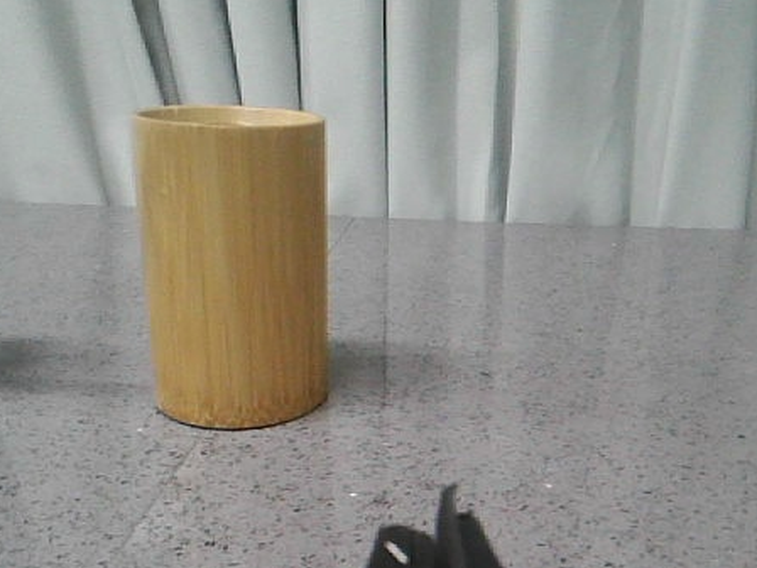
### how long the bamboo holder @ (230,178) is?
(A) 0.211 meters
(B) 0.423 meters
(C) 0.299 meters
(D) 0.149 meters
(D)

### Is the breadth of the bamboo holder @ (230,178) smaller than 0.1 meters?
(A) No
(B) Yes
(B)

### What's the distance from my viewpoint to the bamboo holder @ (230,178)?
(A) 1.156 meters
(B) 0.496 meters
(C) 0.325 meters
(D) 0.757 meters
(C)

